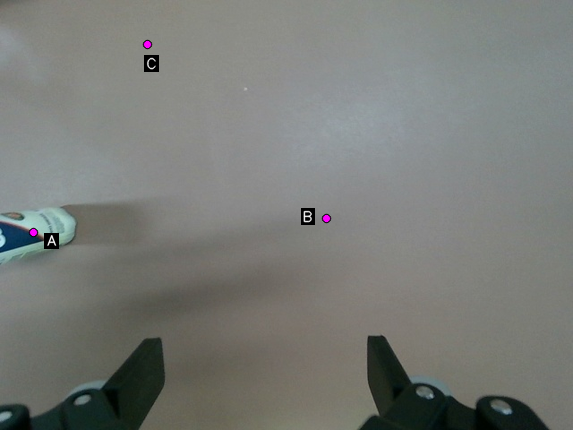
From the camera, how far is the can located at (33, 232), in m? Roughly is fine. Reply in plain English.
Estimated at 0.52 m.

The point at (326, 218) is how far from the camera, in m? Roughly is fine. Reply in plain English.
0.61 m or so.

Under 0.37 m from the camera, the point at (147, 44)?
No

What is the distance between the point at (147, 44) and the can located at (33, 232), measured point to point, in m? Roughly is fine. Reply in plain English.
Roughly 0.35 m.

